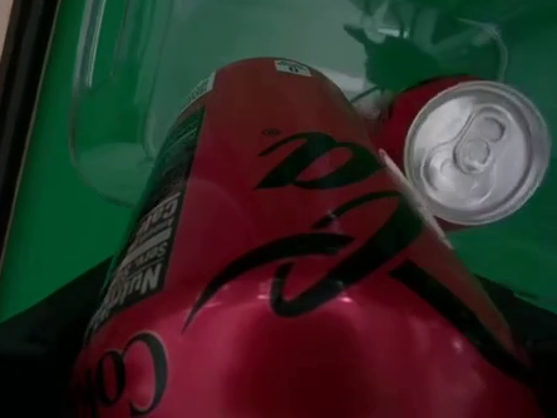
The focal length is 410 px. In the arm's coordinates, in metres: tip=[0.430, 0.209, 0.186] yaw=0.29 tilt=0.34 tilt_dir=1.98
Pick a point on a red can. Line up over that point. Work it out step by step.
Red can: pixel (294, 306)
Spot straight below the gripper: (257, 266)
Gap right in the picture ≈ 0.002 m
Gap up in the picture ≈ 0.005 m (measured in the arm's xy plane; from this camera angle, the point appears below the landing spot)
Picture right, in the arm's axes = (cos(yaw), sin(yaw)) = (cos(0.29), sin(0.29)) = (0.958, 0.286)
Picture up, in the arm's axes = (-sin(yaw), cos(yaw)) = (-0.286, 0.958)
Move = gap right × picture right + gap up × picture up = 0.002 × (0.958, 0.286) + 0.005 × (-0.286, 0.958) = (0.000, 0.005) m
New position = tip + move = (0.430, 0.209) + (0.000, 0.005) = (0.430, 0.214) m
Distance to move = √(0.000² + 0.005²) = 0.005 m
Lined up already (within 0.02 m)? 0.005 < 0.02, so yes
